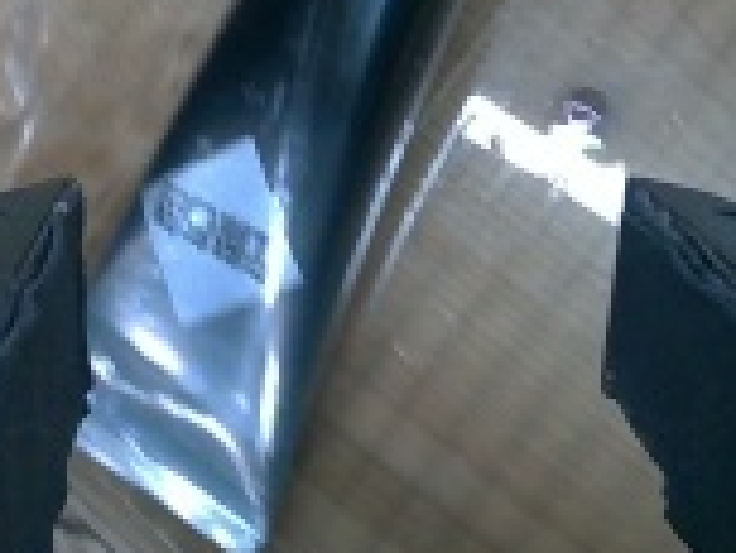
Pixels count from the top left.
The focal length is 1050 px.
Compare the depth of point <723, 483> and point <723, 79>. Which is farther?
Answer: Point <723, 79>
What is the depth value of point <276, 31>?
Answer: Approx. 193 mm
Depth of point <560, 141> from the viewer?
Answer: Approx. 212 mm
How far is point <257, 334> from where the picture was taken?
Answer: Approx. 197 mm
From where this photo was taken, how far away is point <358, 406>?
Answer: Approx. 213 mm
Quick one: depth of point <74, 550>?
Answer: Approx. 221 mm
